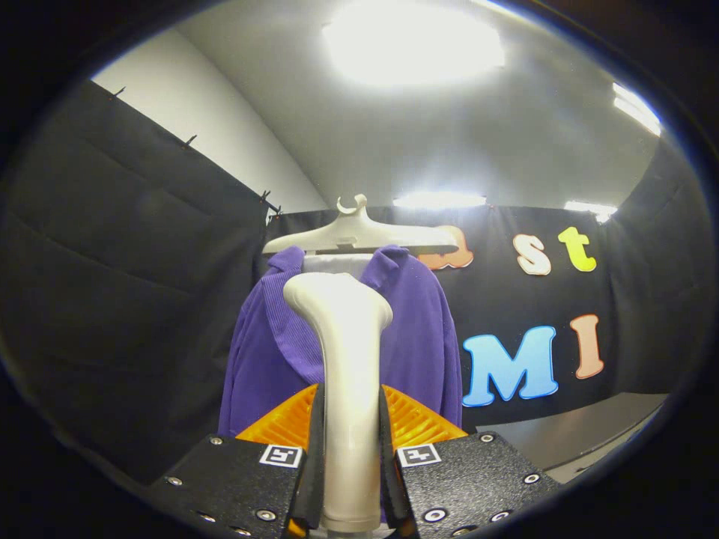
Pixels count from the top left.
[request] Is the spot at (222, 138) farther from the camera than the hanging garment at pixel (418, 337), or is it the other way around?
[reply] spot at (222, 138)
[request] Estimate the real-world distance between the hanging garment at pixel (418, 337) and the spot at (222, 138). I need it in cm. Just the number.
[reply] 192.1
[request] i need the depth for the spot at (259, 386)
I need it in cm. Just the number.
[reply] 31.1
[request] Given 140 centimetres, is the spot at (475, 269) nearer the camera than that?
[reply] yes
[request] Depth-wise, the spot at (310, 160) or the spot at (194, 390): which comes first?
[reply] spot at (194, 390)
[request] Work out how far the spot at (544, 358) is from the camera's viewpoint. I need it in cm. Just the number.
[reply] 64.1
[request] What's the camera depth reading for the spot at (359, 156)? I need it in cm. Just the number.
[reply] 244.3
